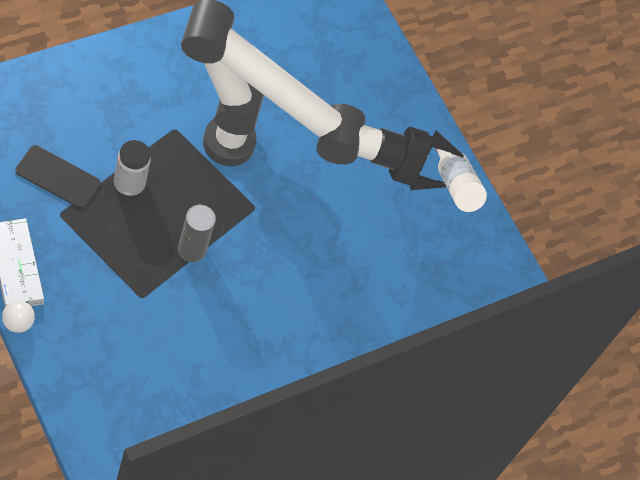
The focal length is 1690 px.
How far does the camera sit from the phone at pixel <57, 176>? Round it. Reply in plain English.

It's roughly 3.2m from the lens.

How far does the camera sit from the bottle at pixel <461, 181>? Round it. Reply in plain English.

It's roughly 3.1m from the lens.

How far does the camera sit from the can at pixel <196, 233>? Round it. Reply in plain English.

It's roughly 3.0m from the lens.

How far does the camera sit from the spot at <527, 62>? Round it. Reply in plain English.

It's roughly 4.4m from the lens.

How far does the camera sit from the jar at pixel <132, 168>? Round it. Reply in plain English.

It's roughly 3.1m from the lens.

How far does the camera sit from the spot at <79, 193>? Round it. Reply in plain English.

It's roughly 3.2m from the lens.

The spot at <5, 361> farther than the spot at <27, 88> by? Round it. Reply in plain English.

0.5m farther.

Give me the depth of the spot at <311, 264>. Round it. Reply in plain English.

3.2m, roughly.

